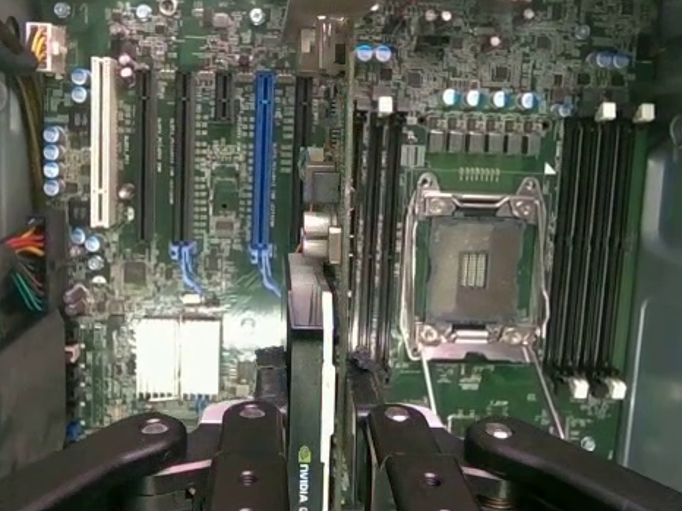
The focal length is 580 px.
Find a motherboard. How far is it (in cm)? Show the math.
Pixel: (189, 131)
Edge pixels: (46, 186), (636, 214)
Apparent span = √((636 − 46)² + (214 − 186)²) = 591 px
Real span ≈ 31.6 cm
Depth = focal length × real span / apparent span = 580 × 31.6 / 591 = 31.0 cm
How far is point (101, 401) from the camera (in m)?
0.32
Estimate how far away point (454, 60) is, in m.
0.30
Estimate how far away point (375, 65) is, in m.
0.30
